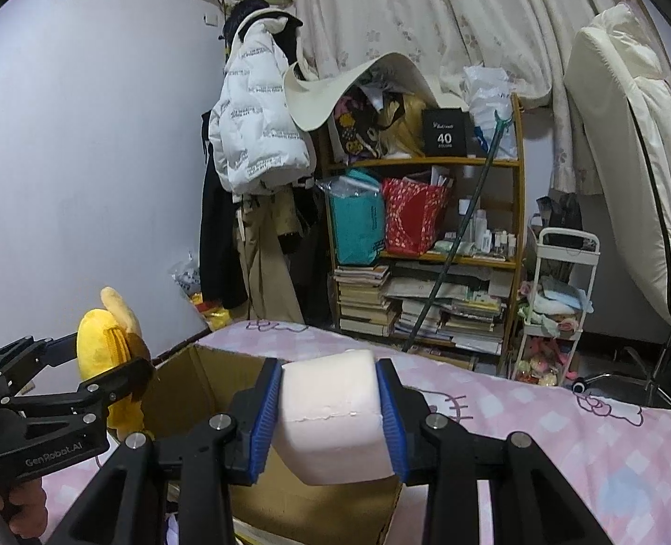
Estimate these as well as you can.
what is distance between point column 439, row 279 and the white trolley @ column 560, row 290
41.8 centimeters

what is distance of point column 229, row 241 to the camera
104.3 centimeters

Now determine: point column 542, row 413 or point column 105, row 231, which is farther from the camera?
point column 105, row 231

Point to the yellow plush, then give the depth in centimeters.
column 99, row 337, 13.7 centimeters

